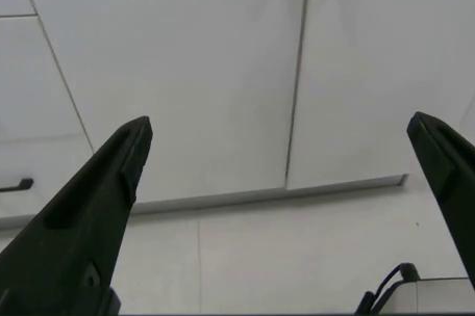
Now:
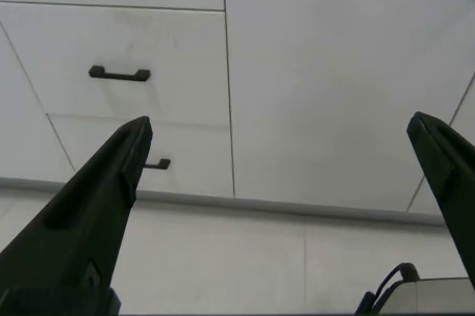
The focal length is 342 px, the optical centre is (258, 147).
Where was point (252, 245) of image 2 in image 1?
[143, 250]
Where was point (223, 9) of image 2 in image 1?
[35, 13]
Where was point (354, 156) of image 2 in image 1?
[218, 144]
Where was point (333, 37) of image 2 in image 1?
[158, 31]
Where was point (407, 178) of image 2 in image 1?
[275, 156]
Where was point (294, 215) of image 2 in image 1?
[185, 212]
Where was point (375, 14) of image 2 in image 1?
[190, 3]
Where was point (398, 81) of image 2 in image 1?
[234, 66]
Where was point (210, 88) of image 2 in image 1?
[48, 97]
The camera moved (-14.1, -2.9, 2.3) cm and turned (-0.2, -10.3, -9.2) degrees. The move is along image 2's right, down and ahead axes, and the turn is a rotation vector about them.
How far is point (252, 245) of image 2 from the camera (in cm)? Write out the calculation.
Match in image 1: (143, 250)
Lens distortion: small
With the camera's turn undone = (143, 250) rotated by (0.2, 10.3, 9.2) degrees = (194, 230)
Shift in x = 194 − 252 = -58 px
Pixels from centre = 194 − 258 = -64 px
Depth = (focal length × move right − pixels from centre × move ahead) ÷ shift = (342 × (-14.1) − (-64) × 2.3) ÷ (-58) = (-4822.2 − (-147.2)) ÷ (-58) = -4675 ÷ (-58) = 80.6 cm
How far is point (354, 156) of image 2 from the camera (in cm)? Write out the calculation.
Match in image 1: (218, 144)
Lens distortion: small
With the camera's turn undone = (218, 144) rotated by (0.2, 10.3, 9.2) degrees = (281, 141)
Shift in x = 281 − 354 = -73 px
Pixels from centre = 281 − 258 = 23 px
Depth = (focal length × move right − pixels from centre × move ahead) ÷ shift = (342 × (-14.1) − 23 × 2.3) ÷ (-73) = (-4822.2 − 52.9) ÷ (-73) = -4875.1 ÷ (-73) = 66.8 cm
